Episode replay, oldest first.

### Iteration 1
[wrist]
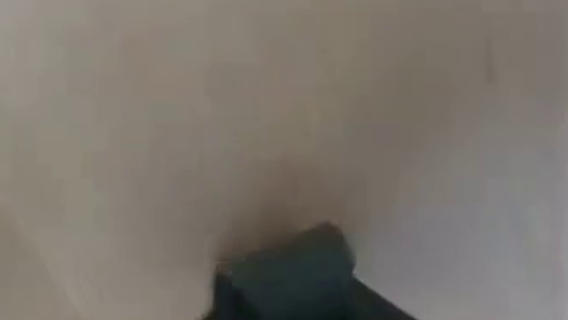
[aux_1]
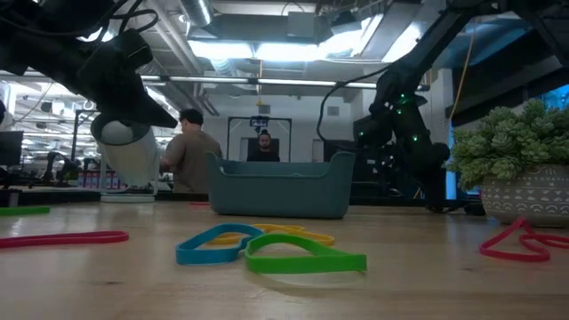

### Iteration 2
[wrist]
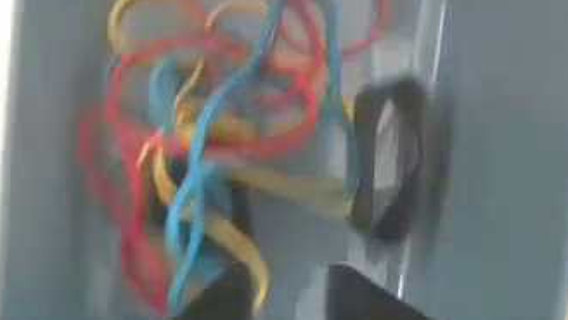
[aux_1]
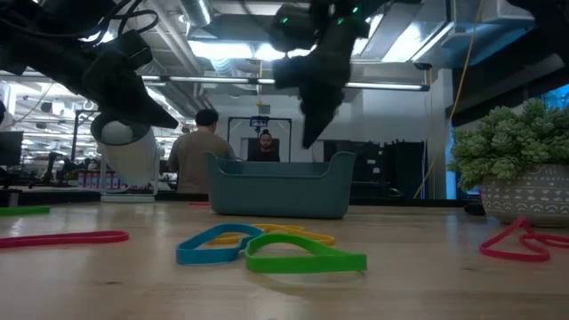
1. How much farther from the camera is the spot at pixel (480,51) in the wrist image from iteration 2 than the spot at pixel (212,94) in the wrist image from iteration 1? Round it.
4 inches
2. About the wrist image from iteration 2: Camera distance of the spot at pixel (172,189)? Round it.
6 inches
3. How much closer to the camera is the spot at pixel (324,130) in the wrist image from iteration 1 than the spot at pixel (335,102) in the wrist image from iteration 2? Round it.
4 inches
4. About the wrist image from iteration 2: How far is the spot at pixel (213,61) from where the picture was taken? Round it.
7 inches
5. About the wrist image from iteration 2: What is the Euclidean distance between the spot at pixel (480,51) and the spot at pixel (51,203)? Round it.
5 inches
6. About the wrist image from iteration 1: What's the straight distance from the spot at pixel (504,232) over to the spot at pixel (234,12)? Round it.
2 inches
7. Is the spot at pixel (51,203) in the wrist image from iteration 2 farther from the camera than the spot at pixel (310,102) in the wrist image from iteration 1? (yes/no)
Yes
